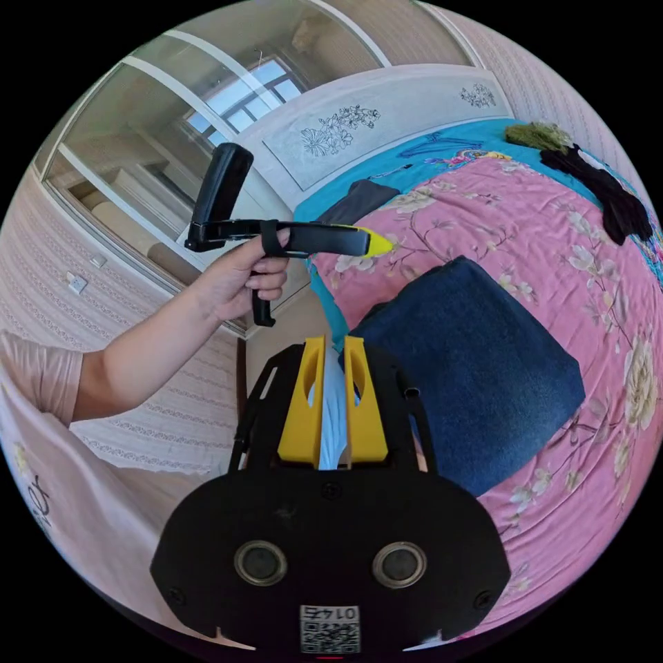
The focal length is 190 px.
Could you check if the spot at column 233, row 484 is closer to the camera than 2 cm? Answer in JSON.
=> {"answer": false}
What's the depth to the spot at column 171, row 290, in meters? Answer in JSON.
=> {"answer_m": 1.023}
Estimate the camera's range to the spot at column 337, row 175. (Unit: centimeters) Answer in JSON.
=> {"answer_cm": 75.7}
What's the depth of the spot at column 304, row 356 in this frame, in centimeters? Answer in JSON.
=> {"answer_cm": 10.1}
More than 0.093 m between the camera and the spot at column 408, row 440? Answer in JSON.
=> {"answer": false}
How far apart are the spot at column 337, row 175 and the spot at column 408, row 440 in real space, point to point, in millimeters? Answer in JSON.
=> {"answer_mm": 1076}
